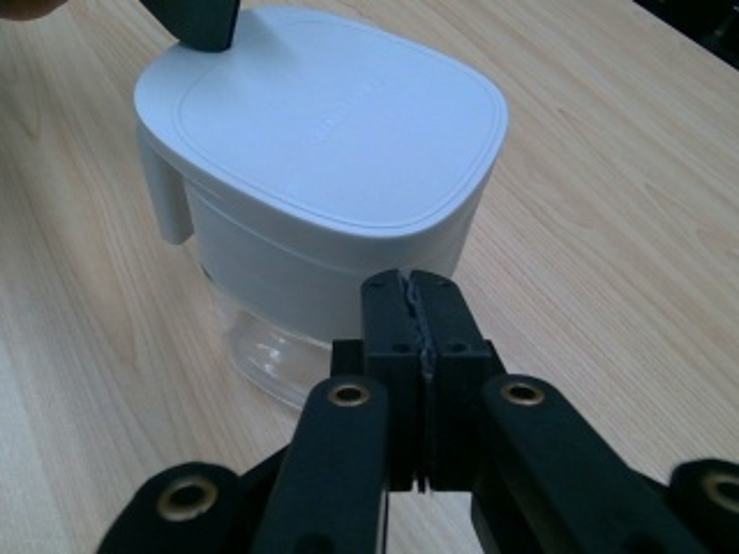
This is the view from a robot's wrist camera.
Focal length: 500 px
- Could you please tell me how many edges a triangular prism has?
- Nine edges.
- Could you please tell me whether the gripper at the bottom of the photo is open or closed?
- It looks closed.
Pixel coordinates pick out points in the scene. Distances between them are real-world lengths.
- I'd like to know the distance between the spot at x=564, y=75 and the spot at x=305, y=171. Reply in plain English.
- Somewhere around 12.9 in.
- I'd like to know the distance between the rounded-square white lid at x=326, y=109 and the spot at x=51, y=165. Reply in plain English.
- It comes to 7.9 in.
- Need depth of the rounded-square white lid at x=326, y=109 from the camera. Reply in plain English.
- Around 4.5 in.
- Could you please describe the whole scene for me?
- A white container with a smooth lid, a handle-like part on its left side and a clear lower section stands on a surface with a light wood grain. Dark gripper parts with brass-coloured rings reach in from the bottom of the photo. Another dark object touches or overlaps the lid near the top left, and part of what may be a fingertip shows in the corner.
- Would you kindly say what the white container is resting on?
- The white container is on a light wood-grain tabletop.
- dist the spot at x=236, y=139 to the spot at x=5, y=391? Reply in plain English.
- 6.2 in or so.
